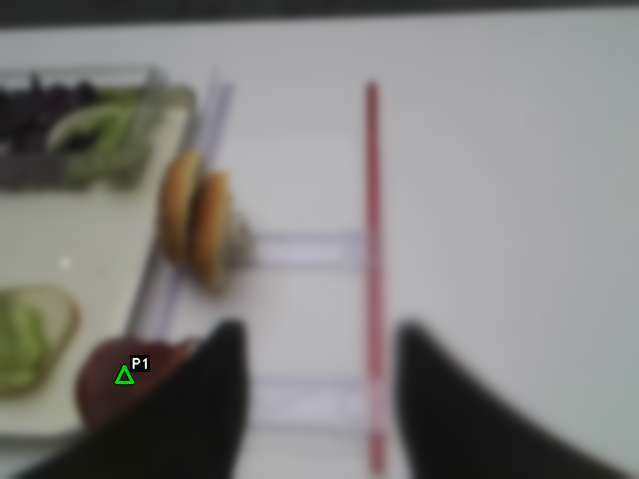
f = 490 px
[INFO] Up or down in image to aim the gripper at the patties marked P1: down
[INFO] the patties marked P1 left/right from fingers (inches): left by 5
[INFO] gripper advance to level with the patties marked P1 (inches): 6
